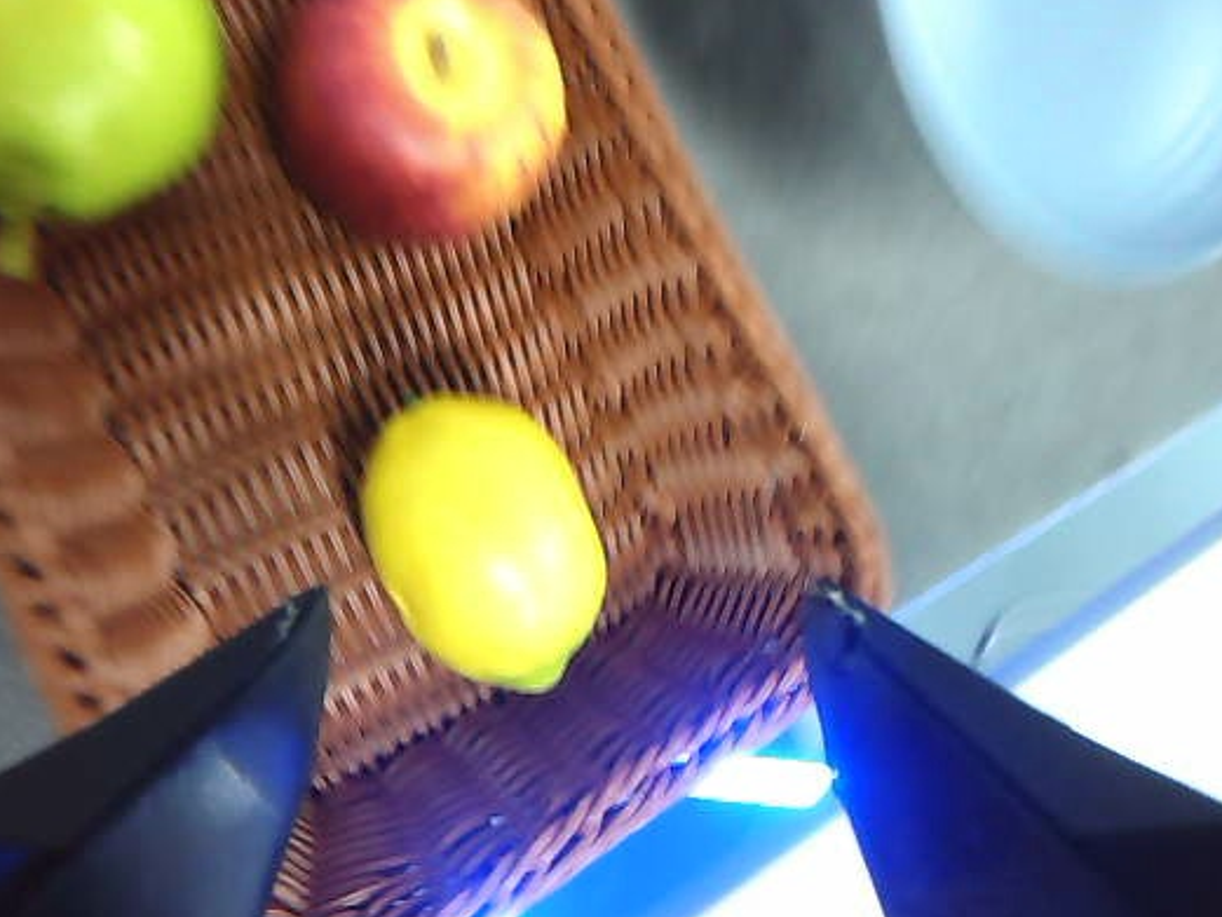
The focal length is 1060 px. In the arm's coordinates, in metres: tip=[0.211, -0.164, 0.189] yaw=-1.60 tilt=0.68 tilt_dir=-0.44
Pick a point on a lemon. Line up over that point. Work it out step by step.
Lemon: at (484, 542)
Spot straight below the gripper: (377, 658)
Error right in the picture ~ 0.017 m
Error up in the picture ~ 0.026 m
Picture right, in the arm's axes = (cos(yaw), sin(yaw)) = (cos(-1.60), sin(-1.60)) = (-0.029, -1.000)
Picture up, in the arm's axes = (-sin(yaw), cos(yaw)) = (1.000, -0.029)
Move = error right * picture right + error up * picture up = 0.017 * (-0.029, -1.000) + 0.026 * (1.000, -0.029) = (0.026, -0.018) m
Target = tip + move = (0.211, -0.164) + (0.026, -0.018) = (0.237, -0.182) m
Distance to move = sqrt(0.026**2 + (-0.018)**2) = 0.032 m
Lined up to begin with (within 0.02 m)? 0.032 >= 0.02, so no
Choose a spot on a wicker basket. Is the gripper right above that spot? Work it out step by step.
Wicker basket: at (148, 420)
Spot straight below the gripper: (377, 658)
Error right in the picture ~ -0.064 m
Error up in the picture ~ 0.062 m
Picture right, in the arm's axes = (cos(yaw), sin(yaw)) = (cos(-1.60), sin(-1.60)) = (-0.029, -1.000)
Picture up, in the arm's axes = (-sin(yaw), cos(yaw)) = (1.000, -0.029)
Move = error right * picture right + error up * picture up = -0.064 * (-0.029, -1.000) + 0.062 * (1.000, -0.029) = (0.064, 0.062) m
Target = tip + move = (0.211, -0.164) + (0.064, 0.062) = (0.275, -0.102) m
Distance to move = sqrt(0.064**2 + 0.062**2) = 0.089 m
Lined up (within 0.02 m)? 0.089 >= 0.02, so no
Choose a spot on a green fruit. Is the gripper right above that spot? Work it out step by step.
Green fruit: at (50, 62)
Spot straight below the gripper: (377, 658)
Error right in the picture ~ -0.085 m
Error up in the picture ~ 0.123 m
Picture right, in the arm's axes = (cos(yaw), sin(yaw)) = (cos(-1.60), sin(-1.60)) = (-0.029, -1.000)
Picture up, in the arm's axes = (-sin(yaw), cos(yaw)) = (1.000, -0.029)
Move = error right * picture right + error up * picture up = -0.085 * (-0.029, -1.000) + 0.123 * (1.000, -0.029) = (0.125, 0.081) m
Target = tip + move = (0.211, -0.164) + (0.125, 0.081) = (0.336, -0.083) m
Distance to move = sqrt(0.125**2 + 0.081**2) = 0.149 m
Lined up (within 0.02 m)? 0.149 >= 0.02, so no
